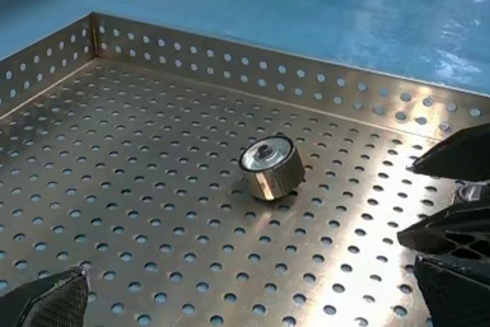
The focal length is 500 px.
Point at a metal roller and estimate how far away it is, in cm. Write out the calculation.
Position in the image: (273, 168)
Opposite edges: (261, 140), (283, 194)
Span in the image = √((283 - 261)² + (194 - 140)²) = 58 px
Physical span ≈ 3.6 cm
Depth = focal length · physical span / span in the image = 500 · 3.6 / 58 = 31.0 cm
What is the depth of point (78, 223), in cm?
28.6
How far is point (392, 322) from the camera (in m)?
0.237
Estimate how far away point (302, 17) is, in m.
0.528
